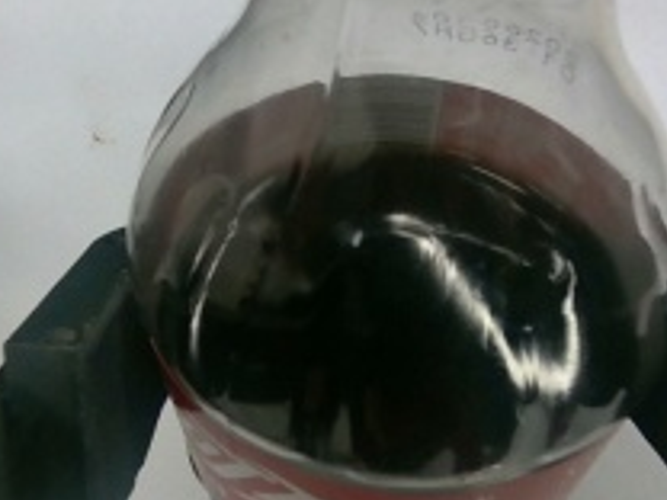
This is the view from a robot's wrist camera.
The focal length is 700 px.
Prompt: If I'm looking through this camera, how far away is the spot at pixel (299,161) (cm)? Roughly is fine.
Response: 7

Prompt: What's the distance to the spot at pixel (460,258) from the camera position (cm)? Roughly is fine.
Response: 7

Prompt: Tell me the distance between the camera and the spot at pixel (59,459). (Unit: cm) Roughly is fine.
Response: 7

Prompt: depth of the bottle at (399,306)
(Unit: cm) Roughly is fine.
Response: 7

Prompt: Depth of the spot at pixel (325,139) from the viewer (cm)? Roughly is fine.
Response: 7

